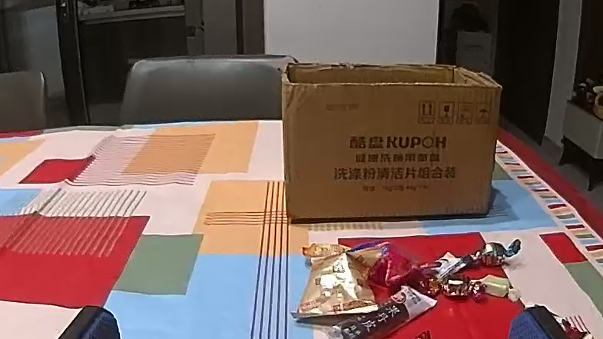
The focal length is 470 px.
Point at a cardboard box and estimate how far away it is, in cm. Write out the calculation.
Pixel: (377, 140)
Edge pixels: (284, 141), (495, 141)
Size in the image = 495 − 284 = 211 px
Physical size ≈ 23.0 cm
Depth = focal length × physical size ÷ size in the image = 470 × 23.0 ÷ 211 = 51.2 cm
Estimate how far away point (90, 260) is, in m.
0.445
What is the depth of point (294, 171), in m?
0.494
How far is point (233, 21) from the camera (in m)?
1.626
